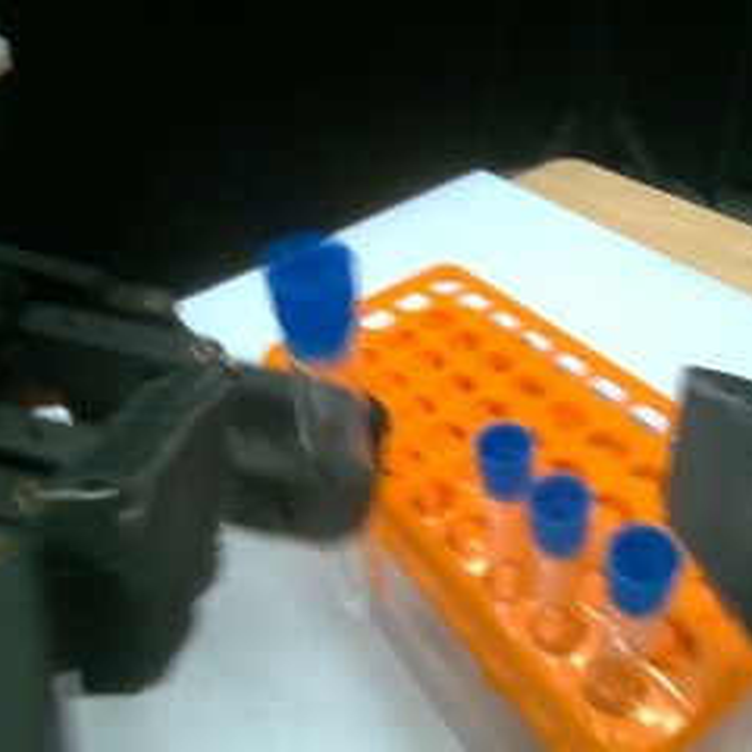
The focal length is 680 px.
### Tell me the actual length of the blue cap at (643, 565).
2.1 cm or so.

### How broad is the blue cap at (643, 565)?
1.4 cm, roughly.

### Any idea how far the blue-capped test tube at (506, 443) is from the orange rack at (468, 365)?
About 13.4 cm apart.

